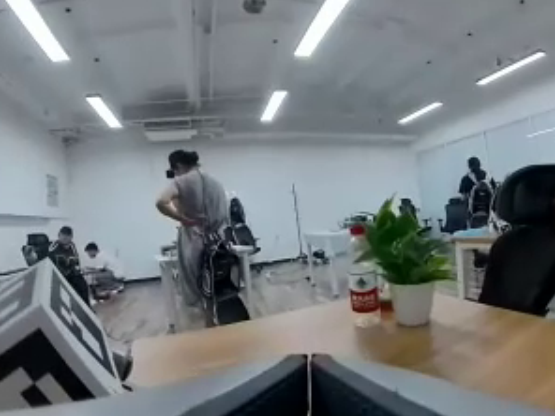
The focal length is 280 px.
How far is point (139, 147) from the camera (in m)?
5.12
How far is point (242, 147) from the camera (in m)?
5.78
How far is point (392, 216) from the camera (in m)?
0.60
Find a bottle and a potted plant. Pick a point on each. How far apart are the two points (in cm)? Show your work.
Bottle: at (362, 276), depth ≈ 59.3 cm
Potted plant: at (411, 259), depth ≈ 55.8 cm
Difference in the image plane ≈ 10.3 cm
Depth difference = 59.3 - 55.8 = 3.5 cm
Straight-line distance = √(difference in the image plane² + depth difference²) = √(10.3² + 3.5²) = 10.9 cm
